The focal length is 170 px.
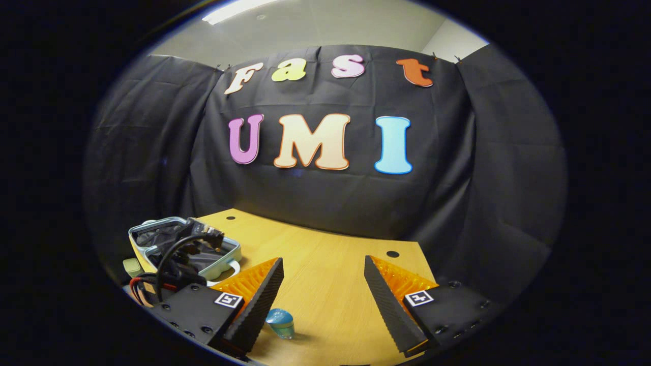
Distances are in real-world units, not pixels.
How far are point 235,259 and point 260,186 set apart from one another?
532 millimetres

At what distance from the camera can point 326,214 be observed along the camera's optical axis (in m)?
0.836

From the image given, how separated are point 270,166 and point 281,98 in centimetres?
47.0

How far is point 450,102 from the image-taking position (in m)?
0.571

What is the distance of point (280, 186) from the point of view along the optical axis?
86.3 centimetres

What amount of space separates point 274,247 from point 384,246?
503 mm

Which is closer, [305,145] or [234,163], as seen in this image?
[305,145]

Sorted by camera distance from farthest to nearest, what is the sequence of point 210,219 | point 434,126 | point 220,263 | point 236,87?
point 236,87 > point 210,219 > point 434,126 > point 220,263

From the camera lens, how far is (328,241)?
2.399 ft

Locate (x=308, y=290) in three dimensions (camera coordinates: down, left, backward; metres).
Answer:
(0.353, 0.051, -0.401)

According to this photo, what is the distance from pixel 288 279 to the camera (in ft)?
1.437

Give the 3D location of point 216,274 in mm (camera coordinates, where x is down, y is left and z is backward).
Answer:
(308, 339, -353)

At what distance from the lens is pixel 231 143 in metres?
0.884

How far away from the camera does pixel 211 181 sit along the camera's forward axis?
0.977 m

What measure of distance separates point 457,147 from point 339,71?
32.18 inches

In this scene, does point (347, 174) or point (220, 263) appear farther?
point (347, 174)

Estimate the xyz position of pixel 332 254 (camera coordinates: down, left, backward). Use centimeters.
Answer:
(31.5, -2.9, -61.6)

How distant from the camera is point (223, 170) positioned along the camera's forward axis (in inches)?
36.81

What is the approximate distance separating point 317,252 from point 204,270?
44.7cm

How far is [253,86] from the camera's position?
841mm

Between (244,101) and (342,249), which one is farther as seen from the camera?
(244,101)

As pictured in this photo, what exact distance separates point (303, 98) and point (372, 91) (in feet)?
1.254

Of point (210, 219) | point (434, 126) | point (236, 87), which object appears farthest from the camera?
point (236, 87)
